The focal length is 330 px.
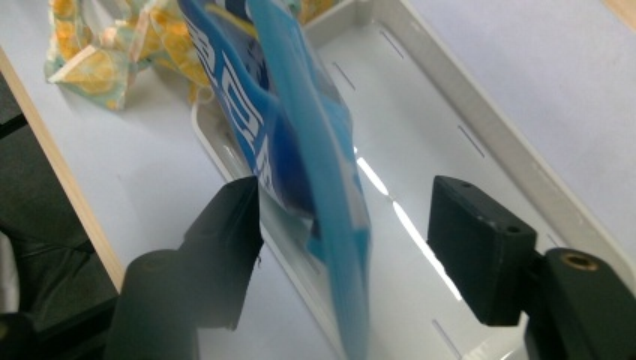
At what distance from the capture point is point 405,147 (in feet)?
0.94

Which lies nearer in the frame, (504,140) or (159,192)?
(504,140)

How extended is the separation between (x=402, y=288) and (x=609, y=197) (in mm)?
191

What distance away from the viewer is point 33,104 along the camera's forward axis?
32.5cm

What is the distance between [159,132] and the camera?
30.6 centimetres

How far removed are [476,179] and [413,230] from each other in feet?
0.23

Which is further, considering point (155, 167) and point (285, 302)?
point (155, 167)

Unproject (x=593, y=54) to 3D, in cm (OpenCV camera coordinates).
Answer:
(25.2, -11.4, 29.6)

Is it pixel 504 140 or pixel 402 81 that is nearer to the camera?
pixel 504 140

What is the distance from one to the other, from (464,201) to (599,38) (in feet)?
1.10

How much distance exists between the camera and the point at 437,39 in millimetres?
268

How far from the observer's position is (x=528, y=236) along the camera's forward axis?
6.9 centimetres

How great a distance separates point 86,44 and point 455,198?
37.8cm

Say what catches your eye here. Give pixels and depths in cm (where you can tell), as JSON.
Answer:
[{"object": "blue snack pouch", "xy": [300, 150]}, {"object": "white tray", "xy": [450, 113], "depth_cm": 29.1}]

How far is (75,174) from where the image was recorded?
30.6 centimetres

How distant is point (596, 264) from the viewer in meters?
0.06

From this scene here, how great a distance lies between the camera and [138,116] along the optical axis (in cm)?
31.1

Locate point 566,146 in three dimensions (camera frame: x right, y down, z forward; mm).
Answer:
(217, -29, 283)
